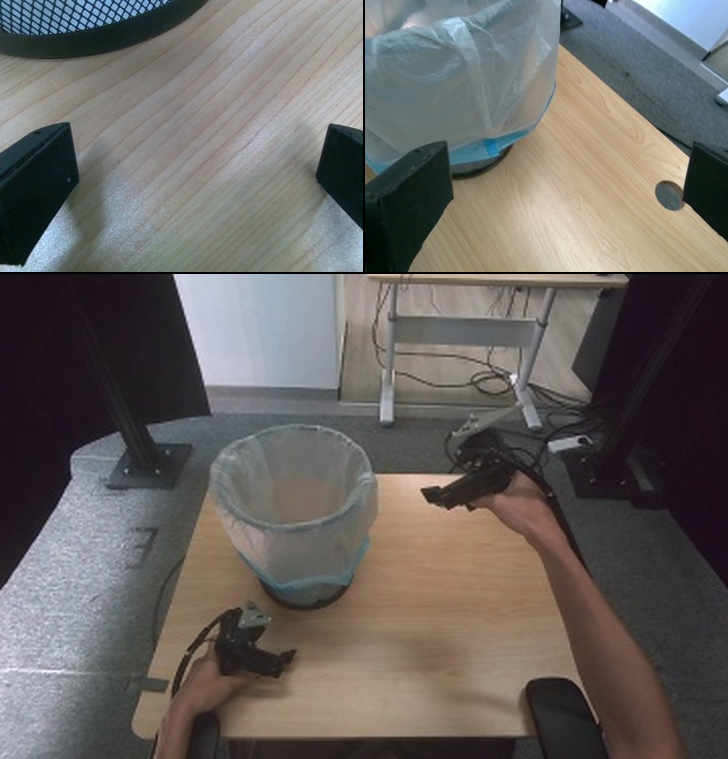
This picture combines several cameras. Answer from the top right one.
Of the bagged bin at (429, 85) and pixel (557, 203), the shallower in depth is the bagged bin at (429, 85).
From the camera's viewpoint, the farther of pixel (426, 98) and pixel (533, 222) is pixel (533, 222).
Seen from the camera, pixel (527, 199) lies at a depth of 36.9 cm.
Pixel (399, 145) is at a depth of 21.5 cm.
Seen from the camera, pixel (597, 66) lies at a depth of 143.6 cm.
